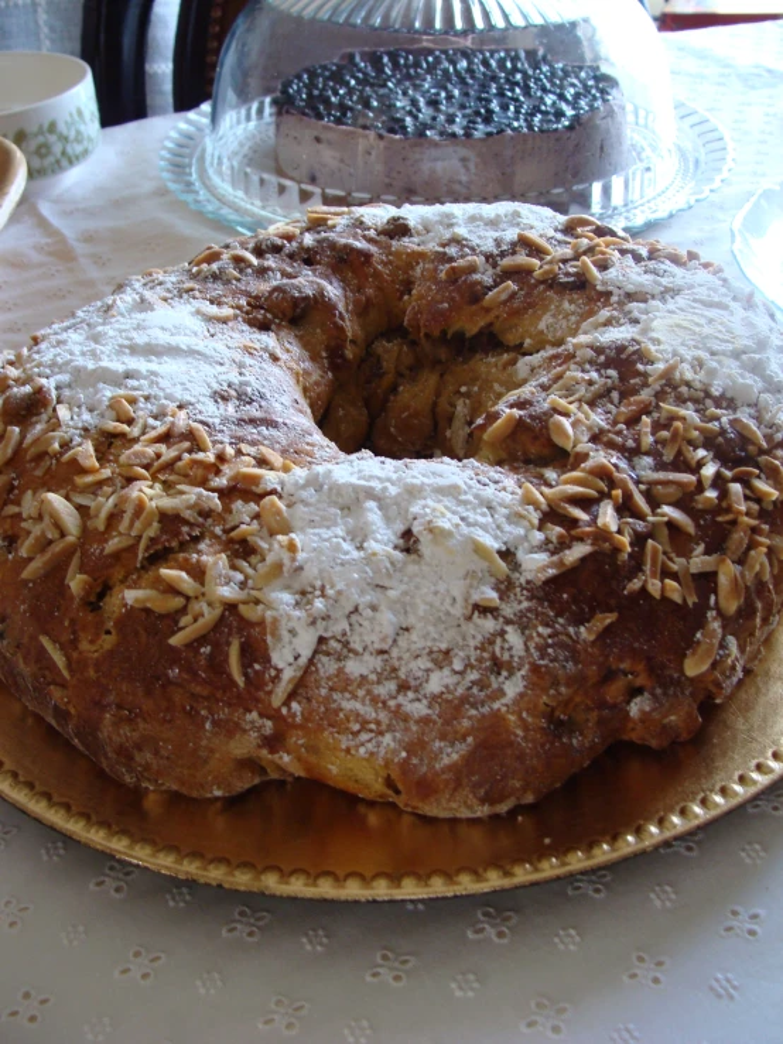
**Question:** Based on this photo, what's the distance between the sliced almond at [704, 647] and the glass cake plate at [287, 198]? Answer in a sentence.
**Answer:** Taking depth into account, the sliced almond at [704, 647] and the glass cake plate at [287, 198] are 44.1 centimetres apart.

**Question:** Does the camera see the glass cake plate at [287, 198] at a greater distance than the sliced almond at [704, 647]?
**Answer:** Yes

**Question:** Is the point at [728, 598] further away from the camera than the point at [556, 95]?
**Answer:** No

